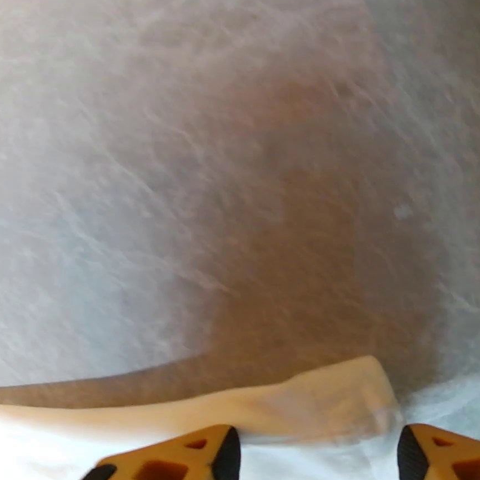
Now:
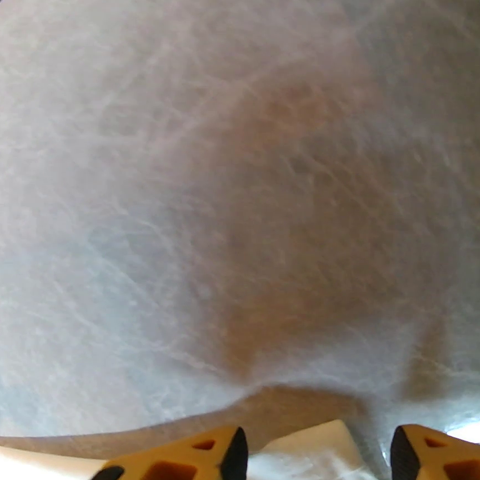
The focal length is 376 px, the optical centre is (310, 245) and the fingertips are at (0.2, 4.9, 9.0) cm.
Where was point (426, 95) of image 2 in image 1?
[457, 50]
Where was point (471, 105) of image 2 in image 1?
out of view
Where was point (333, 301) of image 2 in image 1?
[363, 220]
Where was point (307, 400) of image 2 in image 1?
[324, 329]
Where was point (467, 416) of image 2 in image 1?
out of view
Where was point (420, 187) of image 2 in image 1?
[449, 122]
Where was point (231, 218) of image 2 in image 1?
[269, 129]
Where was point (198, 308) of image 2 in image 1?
[221, 220]
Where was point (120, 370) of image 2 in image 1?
[116, 293]
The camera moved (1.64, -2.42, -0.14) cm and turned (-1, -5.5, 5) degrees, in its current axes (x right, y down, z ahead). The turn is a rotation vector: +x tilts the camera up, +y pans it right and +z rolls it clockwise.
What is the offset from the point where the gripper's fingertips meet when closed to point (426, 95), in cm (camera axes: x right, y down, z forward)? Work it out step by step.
Match in image 1: (457, 50)
Lens distortion: too large to triangulate
Depth by eye ≈ 8.7 cm
Right of the camera ≈ 3.0 cm
Down from the camera ≈ -3.8 cm
From the fingertips = (right, down, depth) - fingertips = (3.0, -3.8, 8.7) - (0.2, 4.9, 9.0) = (2.8, -8.7, -0.3) cm
Would closing now pinch that exact spot? no
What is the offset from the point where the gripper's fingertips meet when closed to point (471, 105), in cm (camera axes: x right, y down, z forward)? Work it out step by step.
Match in image 1: out of view, so can't triangulate
Depth by eye ≈ 8.6 cm
Right of the camera ≈ 4.2 cm
Down from the camera ≈ -3.7 cm
From the fingertips = (right, down, depth) - fingertips = (4.2, -3.7, 8.6) - (0.2, 4.9, 9.0) = (4.0, -8.6, -0.4) cm
Would closing now pinch that exact spot? no
